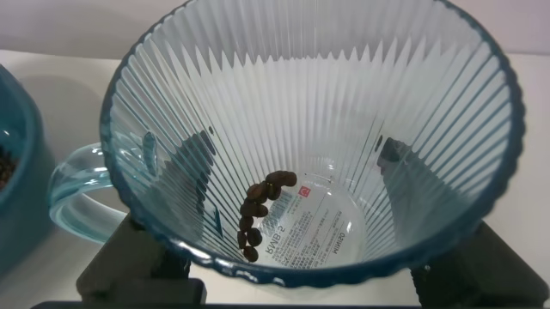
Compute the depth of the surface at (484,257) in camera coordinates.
7.1 cm
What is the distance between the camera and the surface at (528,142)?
25.5 cm
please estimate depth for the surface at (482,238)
7.5 cm
